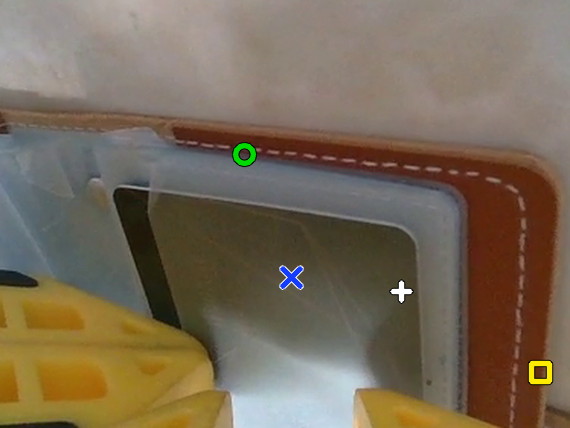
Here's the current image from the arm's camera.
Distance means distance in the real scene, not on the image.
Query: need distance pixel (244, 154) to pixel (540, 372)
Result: About 5.2 cm apart.
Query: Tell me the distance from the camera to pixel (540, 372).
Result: Around 8.3 cm.
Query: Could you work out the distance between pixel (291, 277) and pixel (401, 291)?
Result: It's about 1.8 cm.
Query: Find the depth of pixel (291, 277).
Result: It's about 9.4 cm away.
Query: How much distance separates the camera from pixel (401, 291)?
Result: Around 8.5 cm.
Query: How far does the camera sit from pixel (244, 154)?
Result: Approximately 9.1 cm.
